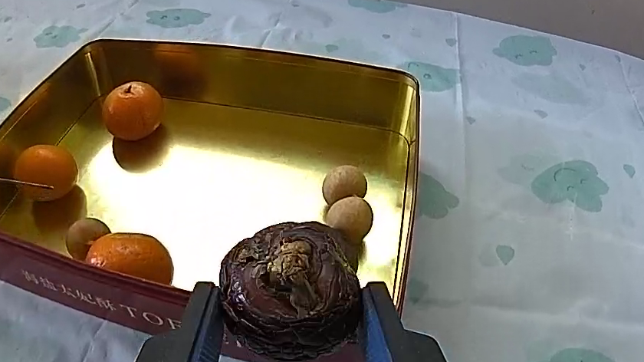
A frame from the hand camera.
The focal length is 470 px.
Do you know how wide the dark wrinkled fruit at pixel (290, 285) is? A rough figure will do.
3 centimeters
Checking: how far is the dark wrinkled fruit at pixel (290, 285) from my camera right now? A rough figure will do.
11 centimeters
